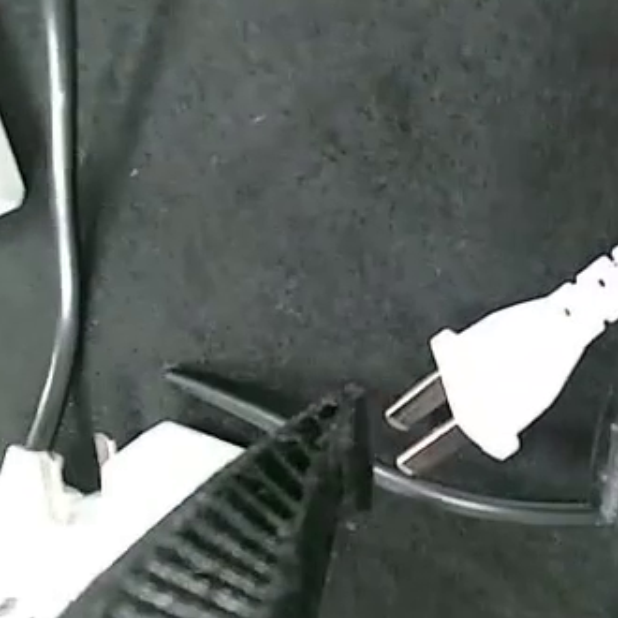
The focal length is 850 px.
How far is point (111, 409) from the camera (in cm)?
19.2
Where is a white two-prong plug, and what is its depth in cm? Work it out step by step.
Position in the image: (521, 360)
Edges: (474, 324), (559, 395)
Apparent size = sqrt((559 - 474)^2 + (395 - 324)^2) = 111 px
Physical size ≈ 1.9 cm
Distance from the camera = focal length * physical size / apparent size = 850 * 1.9 / 111 = 14.5 cm
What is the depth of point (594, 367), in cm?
15.0
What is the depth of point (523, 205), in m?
0.15
